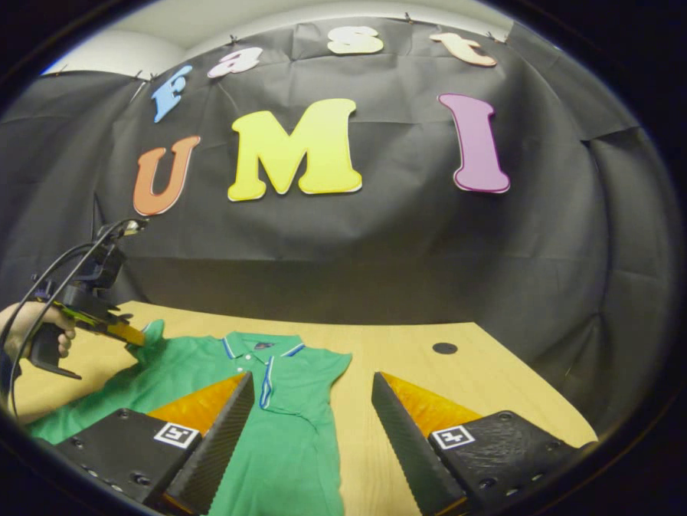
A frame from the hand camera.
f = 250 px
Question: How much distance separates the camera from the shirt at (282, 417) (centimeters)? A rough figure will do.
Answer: 24 centimeters

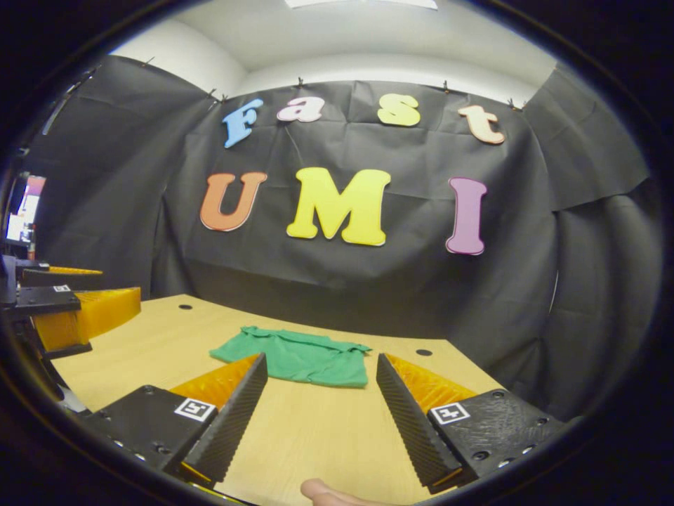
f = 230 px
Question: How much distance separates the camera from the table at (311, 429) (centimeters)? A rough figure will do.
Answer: 25 centimeters

